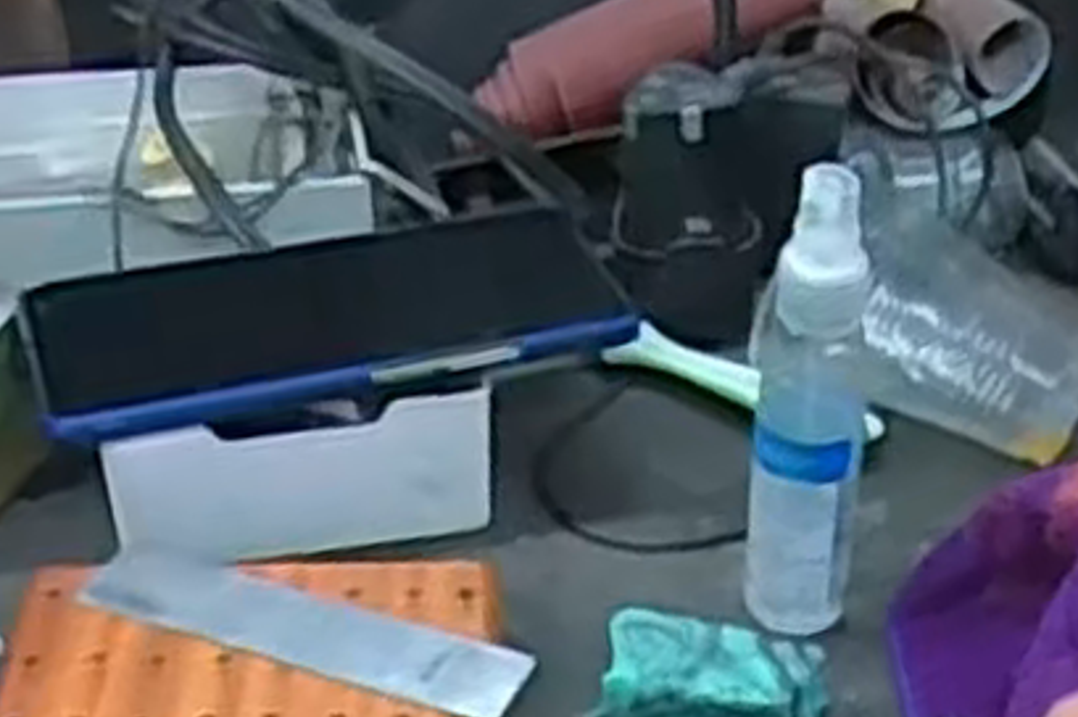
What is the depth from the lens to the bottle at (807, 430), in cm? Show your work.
Edge pixels: (819, 163), (798, 637)
Physical size across the line of sight ≈ 12.5 cm
Apparent size = √((819 - 798)² + (637 - 163)²) = 474 px
Focal length ≈ 1840 px
Distance = focal length × physical size / apparent size = 1840 × 12.5 / 474 = 48.5 cm
